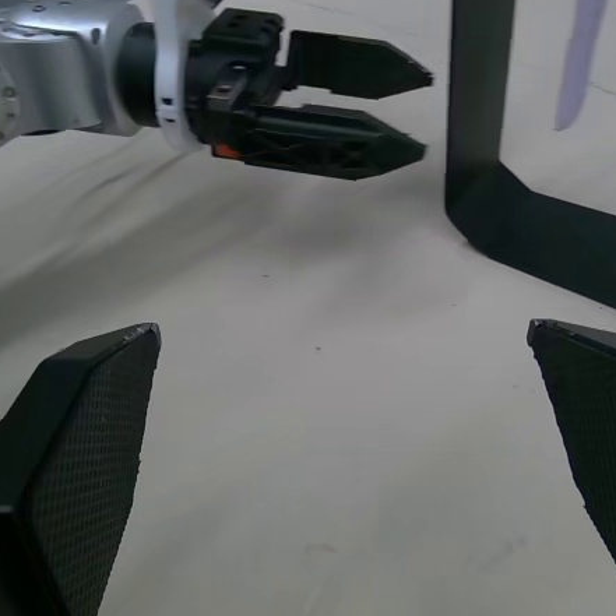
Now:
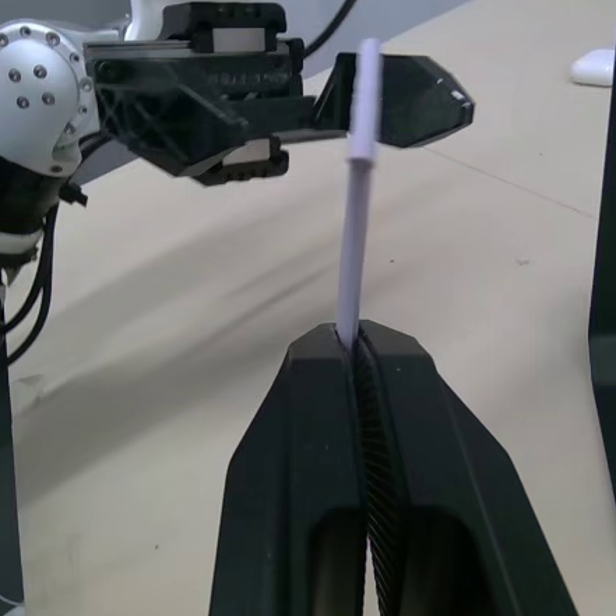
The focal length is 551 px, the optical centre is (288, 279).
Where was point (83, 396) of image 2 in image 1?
[19, 265]
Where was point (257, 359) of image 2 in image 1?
[200, 213]
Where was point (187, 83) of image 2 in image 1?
moved
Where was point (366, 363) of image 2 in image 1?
on the gripper
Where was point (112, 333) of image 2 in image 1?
[41, 207]
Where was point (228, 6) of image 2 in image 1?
moved
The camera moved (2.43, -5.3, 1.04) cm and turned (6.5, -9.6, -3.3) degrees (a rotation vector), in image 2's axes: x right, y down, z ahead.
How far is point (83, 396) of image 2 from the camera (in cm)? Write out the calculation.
Same point in image 1: (19, 265)
Lens distortion: small
With the camera's turn undone = (19, 265) rotated by (-6.5, 9.6, 3.3) degrees = (125, 315)
Shift in y = 315 - 396 = -81 px
Pixels from centre = 315 - 279 = 36 px
Depth = (focal length * move down - pixels from centre * move ahead) / shift = (551 * (-5.3) - 36 * 1.04) / (-81) = (-2920.3 - 37.44) / (-81) = -2957.74 / (-81) = 36.5 cm
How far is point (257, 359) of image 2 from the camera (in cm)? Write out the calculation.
Same point in image 1: (200, 213)
Lens distortion: small
With the camera's turn undone = (200, 213) rotated by (-6.5, 9.6, 3.3) degrees = (295, 274)
Shift in y = 274 - 359 = -85 px
Pixels from centre = 274 - 279 = -5 px
Depth = (focal length * move down - pixels from centre * move ahead) / shift = (551 * (-5.3) - (-5) * 1.04) / (-85) = (-2920.3 - (-5.2)) / (-85) = -2915.1 / (-85) = 34.3 cm
